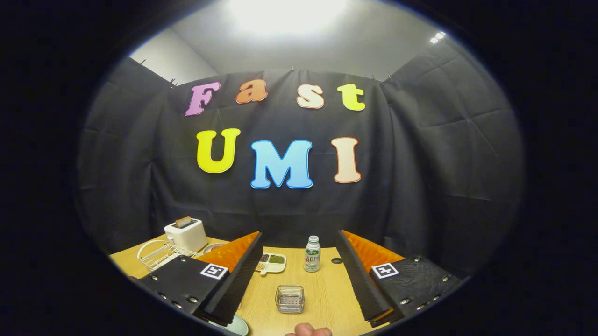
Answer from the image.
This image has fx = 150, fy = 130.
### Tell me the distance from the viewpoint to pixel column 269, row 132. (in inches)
~33.1 in.

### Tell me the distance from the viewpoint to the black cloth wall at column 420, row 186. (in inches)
~25.1 in.

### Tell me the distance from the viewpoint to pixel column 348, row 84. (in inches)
~34.8 in.

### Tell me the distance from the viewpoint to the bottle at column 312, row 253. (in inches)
~18.9 in.

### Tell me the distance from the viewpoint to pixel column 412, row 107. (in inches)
~25.8 in.

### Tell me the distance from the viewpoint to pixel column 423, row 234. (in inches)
~21.8 in.

